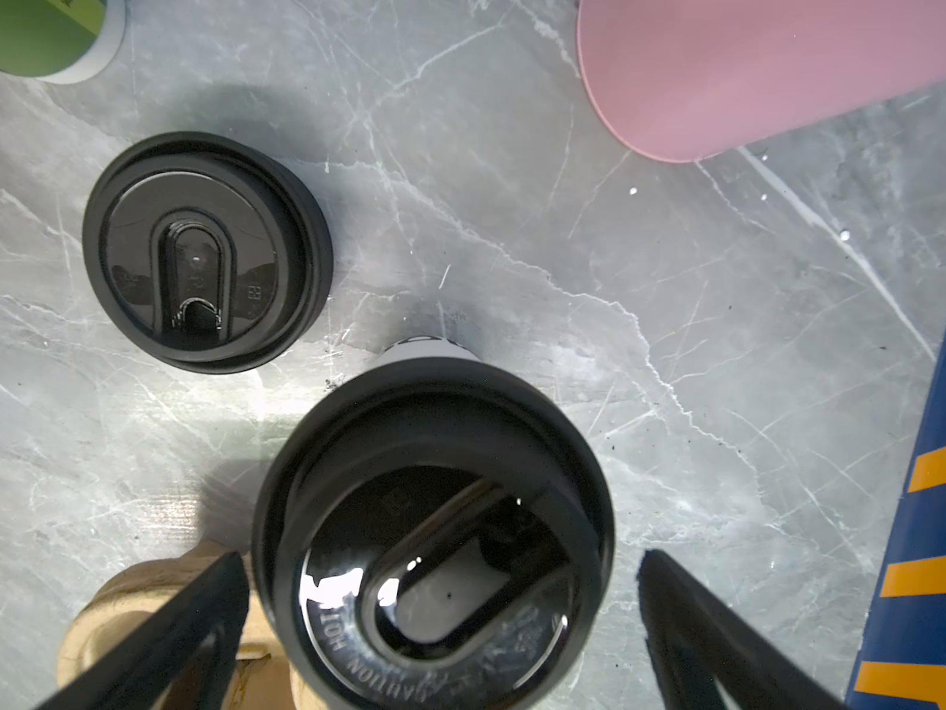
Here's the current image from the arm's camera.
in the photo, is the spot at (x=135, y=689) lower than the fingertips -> Yes.
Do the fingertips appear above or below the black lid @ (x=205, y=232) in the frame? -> Below.
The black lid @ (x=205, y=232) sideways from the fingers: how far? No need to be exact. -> Left by 9 centimetres.
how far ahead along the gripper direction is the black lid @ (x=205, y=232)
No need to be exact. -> Roughly 9 centimetres.
